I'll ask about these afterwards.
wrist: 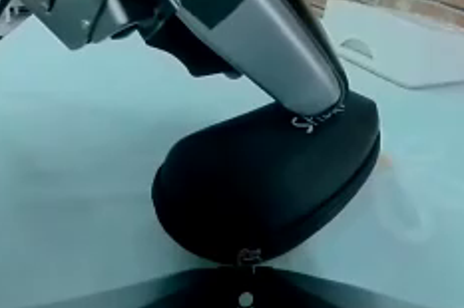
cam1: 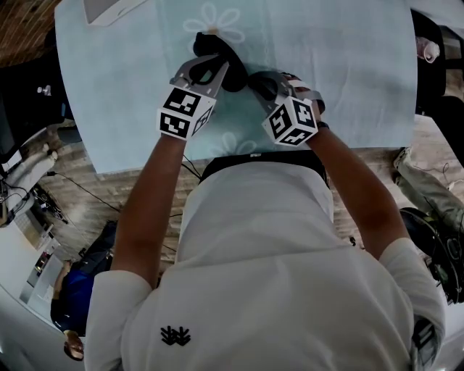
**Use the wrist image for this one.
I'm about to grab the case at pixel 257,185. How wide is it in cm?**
The case at pixel 257,185 measures 6.9cm across.

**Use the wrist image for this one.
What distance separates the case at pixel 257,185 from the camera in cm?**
The distance from the camera to the case at pixel 257,185 comes out to 13.0cm.

